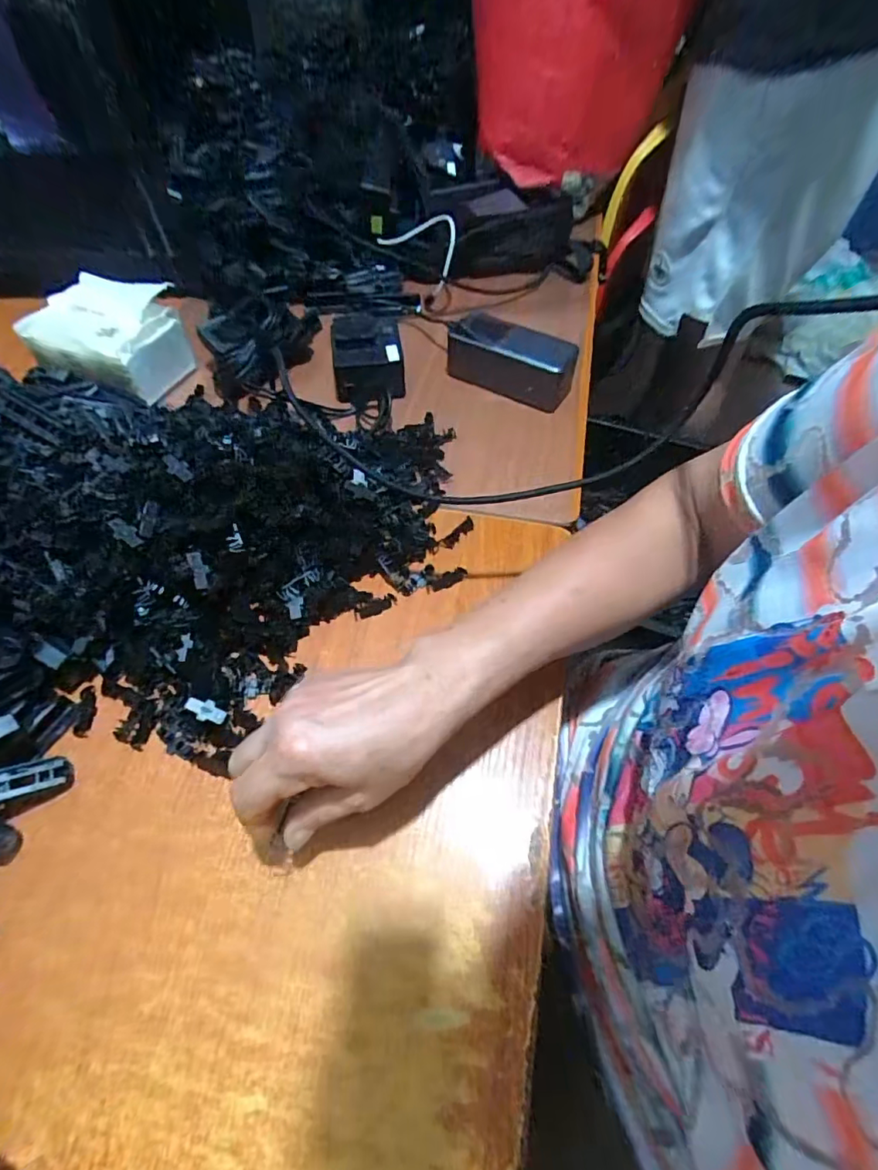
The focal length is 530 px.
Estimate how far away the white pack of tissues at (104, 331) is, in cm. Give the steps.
Endpoints: (27, 315), (191, 375)
Real size ≈ 18.2 cm
Size in the image = √((191 - 27)² + (375 - 315)²) = 175 px
Depth = focal length × real size / size in the image = 530 × 18.2 / 175 = 55.1 cm
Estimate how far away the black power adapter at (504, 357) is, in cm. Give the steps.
Endpoints: (447, 336), (572, 381)
Real size ≈ 13.6 cm
Size in the image = √((572 - 447)² + (381 - 336)²) = 133 px
Depth = focal length × real size / size in the image = 530 × 13.6 / 133 = 54.2 cm
